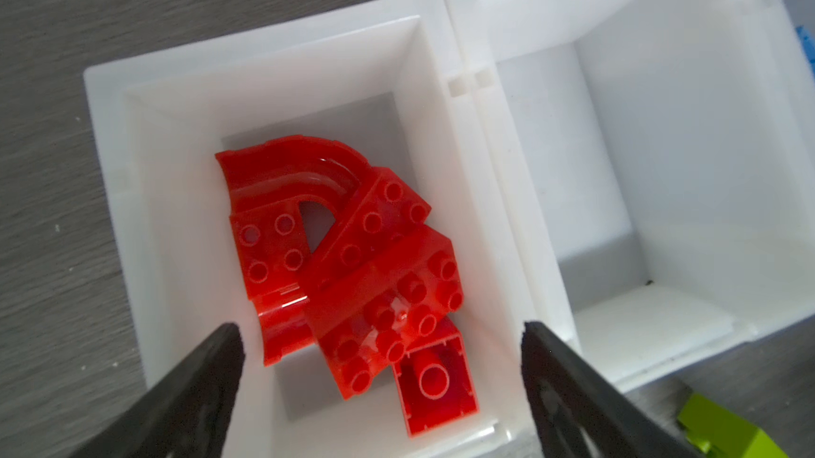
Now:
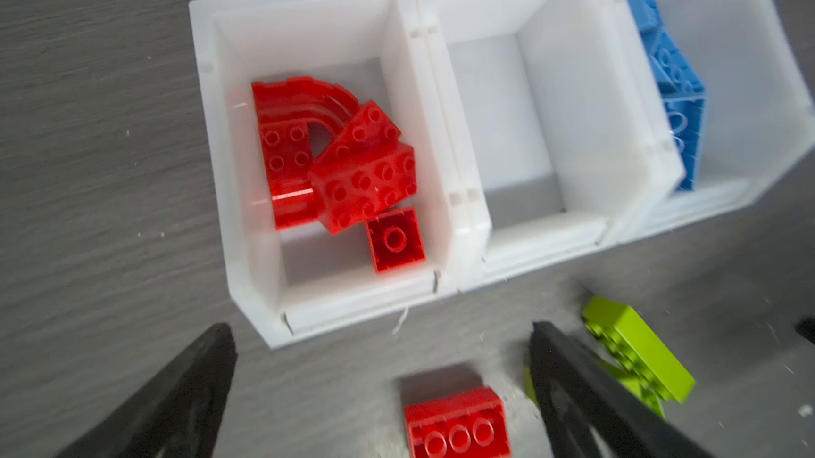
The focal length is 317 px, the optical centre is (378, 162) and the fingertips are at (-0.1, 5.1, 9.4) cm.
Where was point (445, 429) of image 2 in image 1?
out of view
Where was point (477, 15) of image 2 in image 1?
[531, 29]
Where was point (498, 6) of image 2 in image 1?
[564, 15]
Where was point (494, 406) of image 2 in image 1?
out of view
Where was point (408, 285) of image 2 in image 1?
[456, 446]
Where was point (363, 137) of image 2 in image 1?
[379, 227]
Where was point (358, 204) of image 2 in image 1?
[379, 347]
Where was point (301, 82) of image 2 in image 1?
[287, 142]
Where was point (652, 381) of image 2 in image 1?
out of view
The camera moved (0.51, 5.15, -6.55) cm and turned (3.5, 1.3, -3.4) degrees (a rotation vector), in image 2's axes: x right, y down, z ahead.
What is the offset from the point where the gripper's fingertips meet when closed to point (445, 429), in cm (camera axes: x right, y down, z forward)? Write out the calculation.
In image 1: out of view, so can't triangulate
Depth by eye ≈ 20.5 cm
Right of the camera ≈ 4.3 cm
Down from the camera ≈ 16.2 cm
From the fingertips = (right, down, depth) - fingertips = (4.3, 16.2, 20.5) - (-0.1, 5.1, 9.4) = (4.4, 11.1, 11.1) cm
Is that point where the fingertips would close? no
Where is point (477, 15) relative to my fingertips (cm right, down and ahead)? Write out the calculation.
In image 1: (531, 29)
Lens distortion: small
With the camera's turn undone = (531, 29) rotated by (-3.5, -1.3, 3.4) degrees = (526, 61)
Disparity in x = 526 - 477 = 49 px
Pixels from centre = 526 - 378 = 148 px
Depth = (focal length · move right - pixels from centre · move ahead) / disparity = (317 · 0.51 - 148 · (-6.55)) / 49 = (161.67 - (-969.4)) / 49 = 1131.07 / 49 = 23.1 cm
Right of the camera ≈ 7.2 cm
Down from the camera ≈ -10.0 cm
From the fingertips = (right, down, depth) - fingertips = (7.2, -10.0, 23.1) - (-0.1, 5.1, 9.4) = (7.3, -15.1, 13.7) cm
Is that point where the fingertips would close? no
